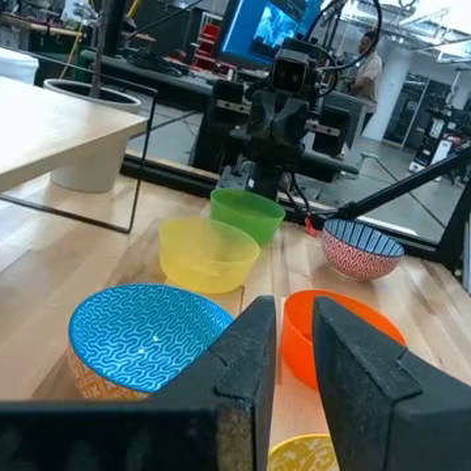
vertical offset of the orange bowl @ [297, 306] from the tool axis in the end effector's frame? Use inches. Down: 6.3 in.
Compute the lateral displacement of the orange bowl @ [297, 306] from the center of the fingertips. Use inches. Right: 1.2 in.
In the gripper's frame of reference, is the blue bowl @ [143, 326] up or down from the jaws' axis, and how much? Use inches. Down: 4.0 in.
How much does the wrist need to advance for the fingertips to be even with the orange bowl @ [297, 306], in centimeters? 29.1 cm.
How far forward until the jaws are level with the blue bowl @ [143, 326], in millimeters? 161 mm.
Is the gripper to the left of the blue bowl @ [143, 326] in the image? No.
